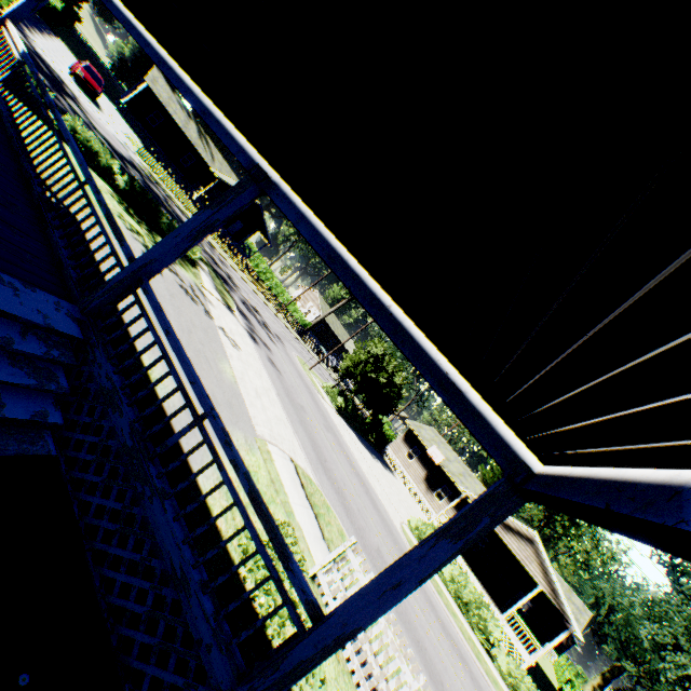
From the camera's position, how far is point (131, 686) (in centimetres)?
335

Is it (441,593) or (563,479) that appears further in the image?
(441,593)

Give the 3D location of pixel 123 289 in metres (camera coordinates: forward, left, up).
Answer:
(4.94, 3.17, 0.80)

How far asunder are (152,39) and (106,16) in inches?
4166

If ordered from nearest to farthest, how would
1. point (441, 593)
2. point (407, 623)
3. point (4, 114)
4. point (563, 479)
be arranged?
point (563, 479) < point (4, 114) < point (407, 623) < point (441, 593)

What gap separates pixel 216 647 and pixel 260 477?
5683 millimetres

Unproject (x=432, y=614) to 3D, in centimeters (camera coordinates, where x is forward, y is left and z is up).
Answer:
(1390, -350, -1084)

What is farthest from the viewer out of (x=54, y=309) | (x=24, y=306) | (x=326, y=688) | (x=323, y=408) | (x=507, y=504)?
(x=323, y=408)

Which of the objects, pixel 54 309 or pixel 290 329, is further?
pixel 290 329

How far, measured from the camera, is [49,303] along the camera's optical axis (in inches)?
174

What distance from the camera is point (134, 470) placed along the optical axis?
4004mm

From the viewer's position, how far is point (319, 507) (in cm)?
1061

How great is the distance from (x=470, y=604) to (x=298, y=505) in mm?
15158

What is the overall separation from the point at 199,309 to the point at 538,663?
47.1m

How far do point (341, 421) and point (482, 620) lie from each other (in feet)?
49.3

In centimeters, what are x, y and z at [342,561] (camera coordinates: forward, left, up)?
(756, 6, -474)

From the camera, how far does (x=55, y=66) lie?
73.9 ft

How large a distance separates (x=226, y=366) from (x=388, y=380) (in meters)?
22.7

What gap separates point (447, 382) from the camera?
3.55 m

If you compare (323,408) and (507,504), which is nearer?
(507,504)

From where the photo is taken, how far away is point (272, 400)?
47.1ft

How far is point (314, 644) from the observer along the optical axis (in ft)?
9.83

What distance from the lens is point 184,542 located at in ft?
11.9
